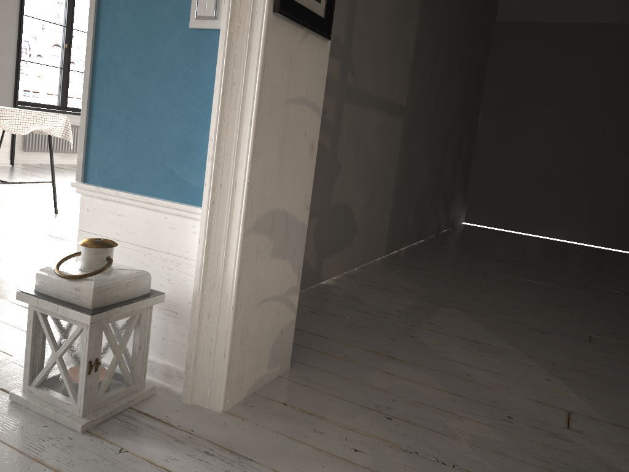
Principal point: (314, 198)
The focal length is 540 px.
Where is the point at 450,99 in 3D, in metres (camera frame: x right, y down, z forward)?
(1.36, -0.99, 5.42)

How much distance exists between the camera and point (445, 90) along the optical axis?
5185 millimetres

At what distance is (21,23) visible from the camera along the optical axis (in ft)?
22.7

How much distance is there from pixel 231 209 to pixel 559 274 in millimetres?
3712

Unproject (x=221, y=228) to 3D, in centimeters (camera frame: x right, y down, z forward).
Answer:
(-27, 9, 159)

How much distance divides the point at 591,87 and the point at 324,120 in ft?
16.1

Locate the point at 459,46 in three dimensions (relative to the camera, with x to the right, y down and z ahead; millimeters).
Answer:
(1434, -1511, 5388)

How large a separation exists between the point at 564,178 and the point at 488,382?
5245 mm

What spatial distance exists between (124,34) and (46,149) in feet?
22.5

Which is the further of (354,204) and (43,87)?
(43,87)

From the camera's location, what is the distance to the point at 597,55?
6454 millimetres

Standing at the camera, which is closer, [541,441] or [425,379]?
[541,441]

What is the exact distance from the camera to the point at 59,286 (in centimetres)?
148

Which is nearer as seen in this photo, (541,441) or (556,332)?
(541,441)

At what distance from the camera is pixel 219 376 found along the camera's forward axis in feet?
5.32

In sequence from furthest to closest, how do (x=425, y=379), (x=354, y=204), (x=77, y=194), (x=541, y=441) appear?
(x=77, y=194), (x=354, y=204), (x=425, y=379), (x=541, y=441)

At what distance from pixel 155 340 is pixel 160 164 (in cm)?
57

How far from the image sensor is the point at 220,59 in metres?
1.54

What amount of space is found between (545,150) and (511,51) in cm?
133

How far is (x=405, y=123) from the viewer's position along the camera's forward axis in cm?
422

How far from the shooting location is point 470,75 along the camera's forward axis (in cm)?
610

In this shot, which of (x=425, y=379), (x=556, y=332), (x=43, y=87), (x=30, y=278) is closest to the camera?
(x=425, y=379)

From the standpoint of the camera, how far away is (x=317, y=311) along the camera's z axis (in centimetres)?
271
